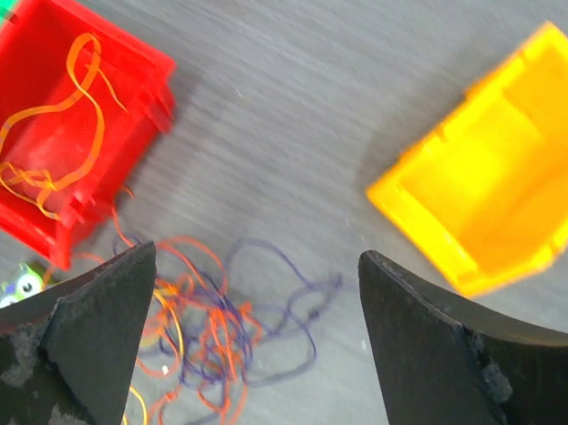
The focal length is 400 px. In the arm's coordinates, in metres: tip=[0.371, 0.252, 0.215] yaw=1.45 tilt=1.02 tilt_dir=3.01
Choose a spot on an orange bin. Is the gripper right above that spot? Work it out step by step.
Orange bin: at (492, 192)
Spot straight below the gripper: (254, 261)
Gap right in the picture ≈ 0.216 m
Gap up in the picture ≈ 0.063 m
Picture right, in the arm's axes = (cos(yaw), sin(yaw)) = (cos(1.45), sin(1.45)) = (0.121, 0.993)
Picture up, in the arm's axes = (-sin(yaw), cos(yaw)) = (-0.993, 0.121)
Move = gap right × picture right + gap up × picture up = 0.216 × (0.121, 0.993) + 0.063 × (-0.993, 0.121) = (-0.036, 0.222) m
Target = tip + move = (0.371, 0.252) + (-0.036, 0.222) = (0.335, 0.474) m
Distance to move = √((-0.036)² + 0.222²) = 0.225 m
Lined up (within 0.02 m)? 0.225 ≥ 0.02, so no
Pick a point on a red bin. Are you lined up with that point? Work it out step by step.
Red bin: at (17, 78)
Spot straight below the gripper: (254, 261)
Gap right in the picture ≈ -0.188 m
Gap up in the picture ≈ 0.141 m
Picture right, in the arm's axes = (cos(yaw), sin(yaw)) = (cos(1.45), sin(1.45)) = (0.121, 0.993)
Picture up, in the arm's axes = (-sin(yaw), cos(yaw)) = (-0.993, 0.121)
Move = gap right × picture right + gap up × picture up = -0.188 × (0.121, 0.993) + 0.141 × (-0.993, 0.121) = (-0.163, -0.170) m
Target = tip + move = (0.371, 0.252) + (-0.163, -0.170) = (0.208, 0.082) m
Distance to move = √((-0.163)² + (-0.170)²) = 0.236 m
Lined up (within 0.02 m)? 0.236 ≥ 0.02, so no
